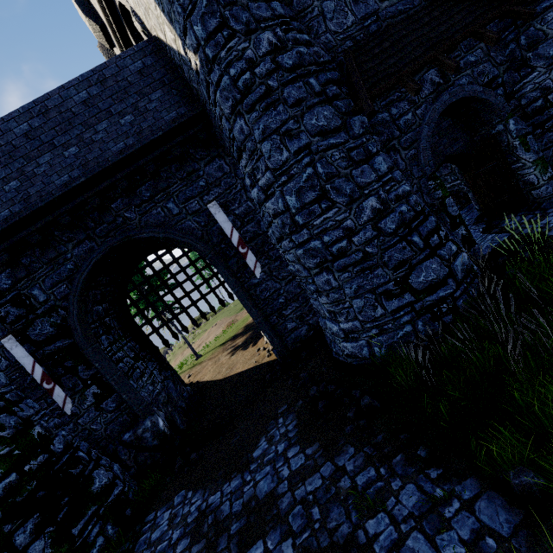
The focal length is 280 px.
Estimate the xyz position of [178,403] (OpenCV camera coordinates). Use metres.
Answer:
(-4.15, 5.39, 11.70)

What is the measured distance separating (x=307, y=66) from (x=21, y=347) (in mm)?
10444

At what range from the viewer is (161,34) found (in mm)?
8055

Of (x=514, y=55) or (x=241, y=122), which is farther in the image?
(x=514, y=55)

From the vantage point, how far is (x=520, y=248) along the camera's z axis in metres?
7.18

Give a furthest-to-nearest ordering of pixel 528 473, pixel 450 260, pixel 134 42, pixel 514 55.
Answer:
pixel 134 42 > pixel 514 55 > pixel 450 260 > pixel 528 473

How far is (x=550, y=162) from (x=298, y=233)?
323 inches

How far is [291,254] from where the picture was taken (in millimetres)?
7258

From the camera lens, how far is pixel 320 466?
5.15 metres

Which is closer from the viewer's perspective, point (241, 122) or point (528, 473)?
point (528, 473)

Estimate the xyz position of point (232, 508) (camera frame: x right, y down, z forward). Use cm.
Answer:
(-87, 465, 554)

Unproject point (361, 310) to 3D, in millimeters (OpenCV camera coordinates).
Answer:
(2010, 806, 6531)

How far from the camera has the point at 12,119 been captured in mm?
7871

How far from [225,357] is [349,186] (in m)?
12.6

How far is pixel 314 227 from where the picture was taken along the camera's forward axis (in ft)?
20.5

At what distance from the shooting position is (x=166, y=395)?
11.1m

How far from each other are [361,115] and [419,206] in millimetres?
2718

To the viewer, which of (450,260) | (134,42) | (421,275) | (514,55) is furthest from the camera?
(134,42)

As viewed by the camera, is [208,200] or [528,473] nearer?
[528,473]

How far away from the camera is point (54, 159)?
8.12m

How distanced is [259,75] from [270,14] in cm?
139

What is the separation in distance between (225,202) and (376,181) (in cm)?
534

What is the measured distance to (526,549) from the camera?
2830 mm
